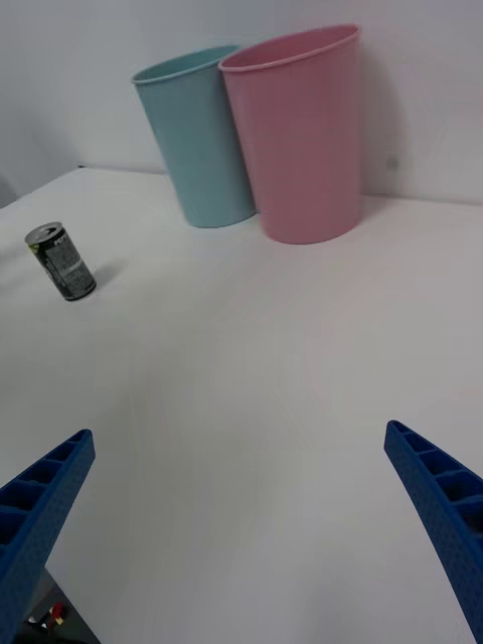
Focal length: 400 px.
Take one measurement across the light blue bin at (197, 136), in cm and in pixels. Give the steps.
Physical span ≈ 26.3 cm
Opposite edges: (183, 56), (230, 225)
Span in the image = sqrt((230 - 183)^2 + (225 - 56)^2) = 175 px
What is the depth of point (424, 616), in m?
0.226
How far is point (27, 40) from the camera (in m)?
0.893
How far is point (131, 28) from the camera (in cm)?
68.1
